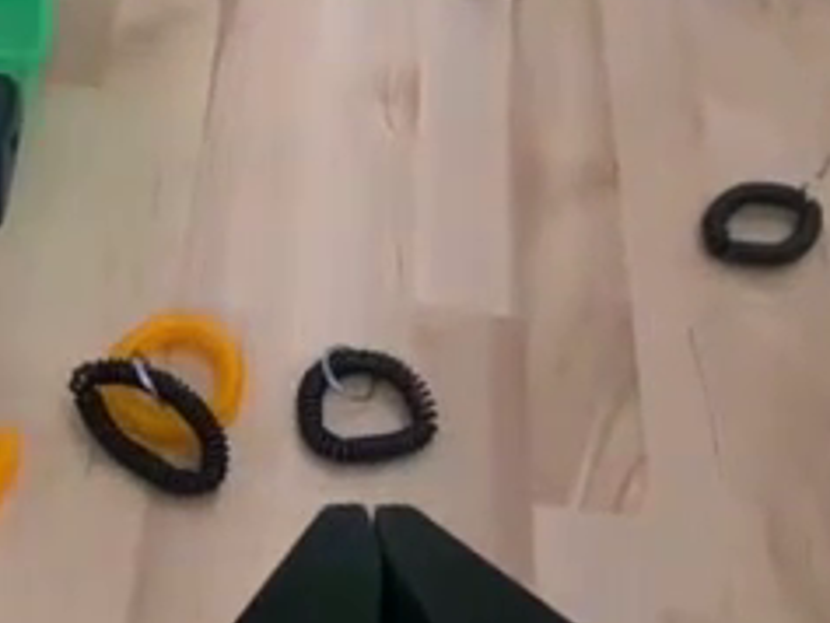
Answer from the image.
In a copy of this image mirrored left-to-right, is the black spring keychain at (358,449) to the left or right of the orange keychain at (173,334)?
[a] right
[b] left
Answer: b
When handing tools across in bottom-to-top image order, which of the black spring keychain at (358,449) or the orange keychain at (173,334) passes over last?
[a] the black spring keychain
[b] the orange keychain
Answer: b
Would a gripper moving from the black spring keychain at (358,449) to the orange keychain at (173,334) need to go rightward in the frame?
[a] yes
[b] no
Answer: b
